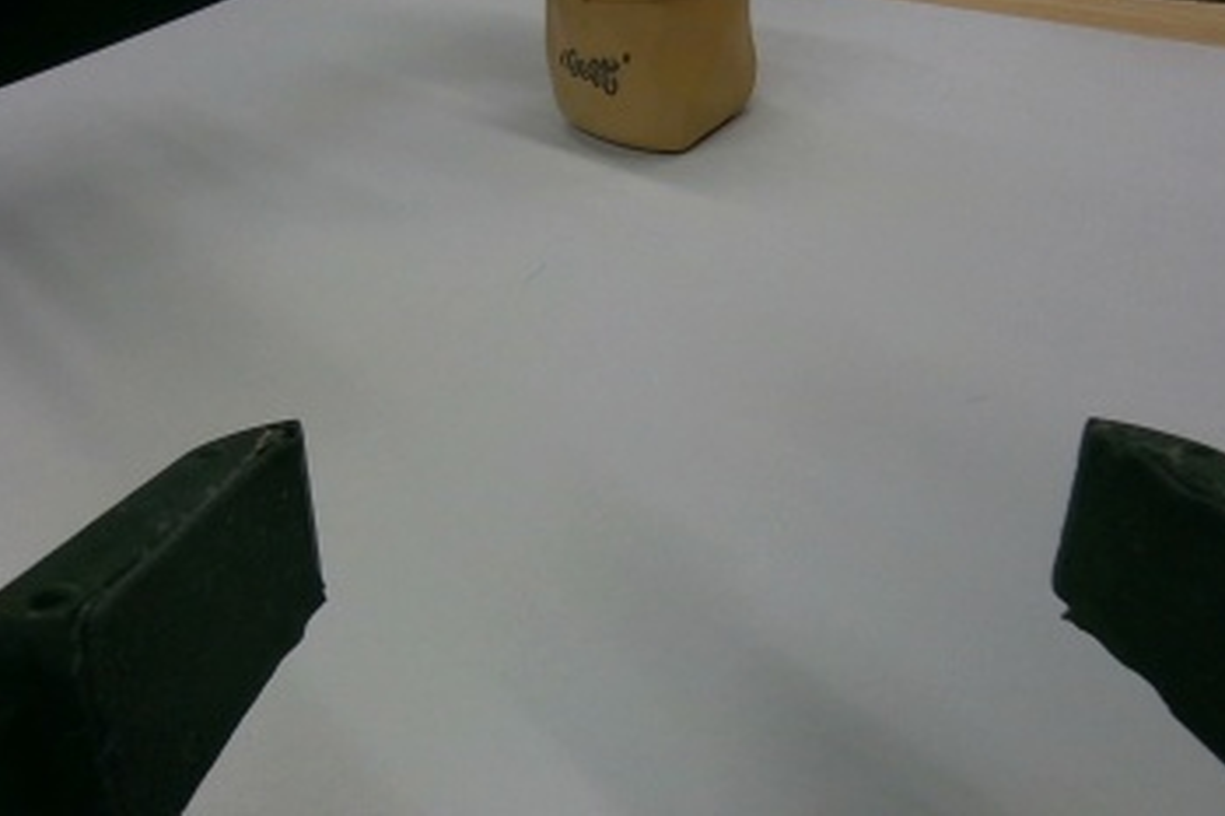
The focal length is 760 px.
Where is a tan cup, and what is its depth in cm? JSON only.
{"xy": [649, 43], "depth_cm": 26.6}
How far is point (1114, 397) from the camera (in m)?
0.183
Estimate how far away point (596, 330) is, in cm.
22.9
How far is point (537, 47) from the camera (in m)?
0.396
